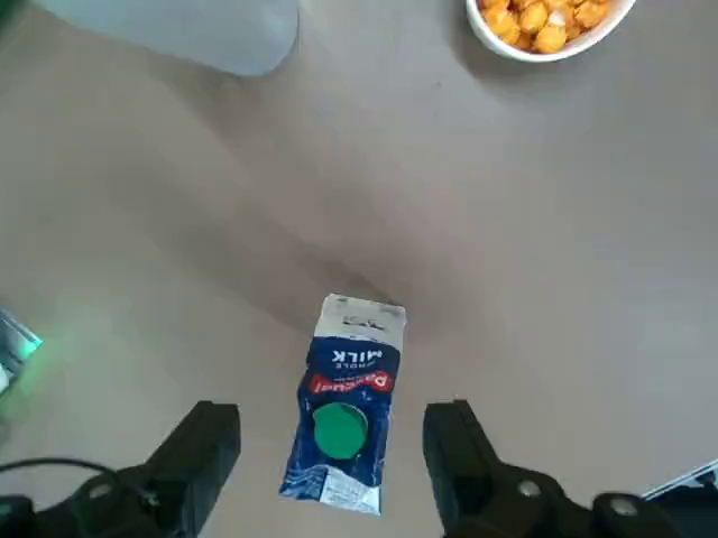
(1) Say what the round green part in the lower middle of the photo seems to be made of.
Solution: plastic
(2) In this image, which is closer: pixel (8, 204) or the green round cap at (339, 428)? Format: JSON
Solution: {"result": "green round cap at (339, 428)"}
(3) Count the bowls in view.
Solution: one
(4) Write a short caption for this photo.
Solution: A milk carton between two black gripper fingers
